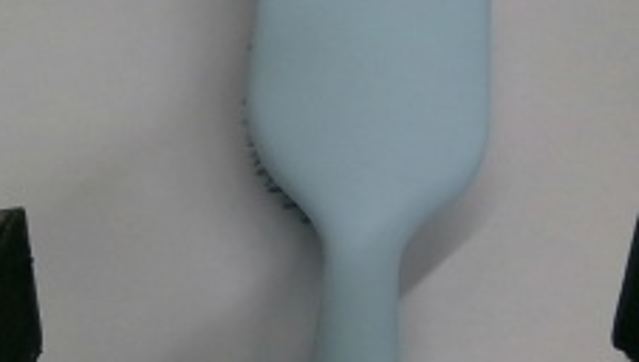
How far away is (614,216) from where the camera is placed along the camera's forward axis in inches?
8.63

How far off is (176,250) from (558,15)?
0.174m

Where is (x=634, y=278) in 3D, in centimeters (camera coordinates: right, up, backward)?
(4.6, -1.4, -9.1)

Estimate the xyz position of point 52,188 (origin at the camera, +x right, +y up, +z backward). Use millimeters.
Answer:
(-81, -2, -182)

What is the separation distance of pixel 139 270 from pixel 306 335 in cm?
5.3

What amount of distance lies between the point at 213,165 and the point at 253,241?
0.028m

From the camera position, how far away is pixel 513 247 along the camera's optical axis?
0.677ft

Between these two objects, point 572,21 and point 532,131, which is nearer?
point 532,131

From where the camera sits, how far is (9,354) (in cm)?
8.0

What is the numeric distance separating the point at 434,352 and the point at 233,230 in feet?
0.236

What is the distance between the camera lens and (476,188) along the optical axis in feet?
0.696

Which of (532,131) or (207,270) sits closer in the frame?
(207,270)

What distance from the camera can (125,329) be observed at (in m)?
0.170

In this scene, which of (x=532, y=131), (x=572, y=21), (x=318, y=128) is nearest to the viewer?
(x=318, y=128)

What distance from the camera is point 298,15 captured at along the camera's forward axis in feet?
0.582

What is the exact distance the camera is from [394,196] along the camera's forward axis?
0.548ft

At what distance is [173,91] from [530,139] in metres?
0.126

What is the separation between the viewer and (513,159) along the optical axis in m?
0.220

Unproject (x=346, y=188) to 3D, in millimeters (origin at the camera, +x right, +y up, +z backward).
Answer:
(7, -2, -166)

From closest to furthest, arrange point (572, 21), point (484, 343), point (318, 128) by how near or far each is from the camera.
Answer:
point (318, 128), point (484, 343), point (572, 21)

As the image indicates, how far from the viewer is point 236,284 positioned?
18.2 cm

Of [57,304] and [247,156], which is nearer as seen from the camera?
[57,304]

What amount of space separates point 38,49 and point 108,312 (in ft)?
0.298
